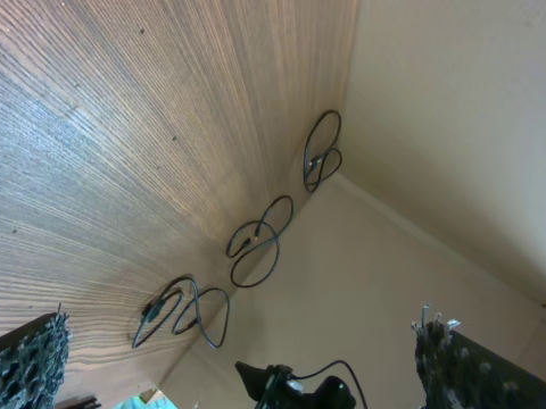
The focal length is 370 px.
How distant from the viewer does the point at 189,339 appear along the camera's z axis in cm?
91.8

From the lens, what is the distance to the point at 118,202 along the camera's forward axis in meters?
0.34

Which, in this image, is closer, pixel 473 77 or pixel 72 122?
pixel 72 122

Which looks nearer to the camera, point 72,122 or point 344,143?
point 72,122

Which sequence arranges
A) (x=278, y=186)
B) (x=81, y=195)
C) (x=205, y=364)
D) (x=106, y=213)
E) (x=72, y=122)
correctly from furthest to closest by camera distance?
1. (x=205, y=364)
2. (x=278, y=186)
3. (x=106, y=213)
4. (x=81, y=195)
5. (x=72, y=122)

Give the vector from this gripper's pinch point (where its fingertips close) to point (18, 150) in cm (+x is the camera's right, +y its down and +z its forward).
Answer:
(-15.5, -6.9, 12.9)

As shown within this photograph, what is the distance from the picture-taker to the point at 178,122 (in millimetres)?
347

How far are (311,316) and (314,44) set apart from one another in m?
0.71

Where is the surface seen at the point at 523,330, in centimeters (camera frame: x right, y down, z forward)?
(62.3, 31.4, 95.4)

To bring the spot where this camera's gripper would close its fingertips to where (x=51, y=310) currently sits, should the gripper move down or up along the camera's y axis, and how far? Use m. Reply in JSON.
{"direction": "down", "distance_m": 0.075}

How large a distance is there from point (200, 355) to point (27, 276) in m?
0.77

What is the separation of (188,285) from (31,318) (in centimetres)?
33.1

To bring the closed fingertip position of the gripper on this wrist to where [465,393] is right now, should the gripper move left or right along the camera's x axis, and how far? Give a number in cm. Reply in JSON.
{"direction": "right", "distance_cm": 4.9}

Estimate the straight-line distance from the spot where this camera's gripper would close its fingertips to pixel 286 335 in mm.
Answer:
940

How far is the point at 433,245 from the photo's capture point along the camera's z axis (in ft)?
3.33

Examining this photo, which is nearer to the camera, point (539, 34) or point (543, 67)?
point (539, 34)

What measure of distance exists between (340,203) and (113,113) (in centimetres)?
85.1

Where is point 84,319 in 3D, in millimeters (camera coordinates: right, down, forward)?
(-226, 139, 425)

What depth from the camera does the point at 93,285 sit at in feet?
1.30

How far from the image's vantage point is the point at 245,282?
1.02 m

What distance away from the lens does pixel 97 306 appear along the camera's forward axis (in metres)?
0.43

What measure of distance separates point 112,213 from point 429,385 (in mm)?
319

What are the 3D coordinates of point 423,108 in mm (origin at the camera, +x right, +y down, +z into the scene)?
(249, -160, 630)

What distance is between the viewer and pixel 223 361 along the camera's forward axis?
38.53 inches

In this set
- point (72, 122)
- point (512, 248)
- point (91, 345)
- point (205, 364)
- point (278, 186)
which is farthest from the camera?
point (205, 364)

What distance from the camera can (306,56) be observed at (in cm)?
48.7

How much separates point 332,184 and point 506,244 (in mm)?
441
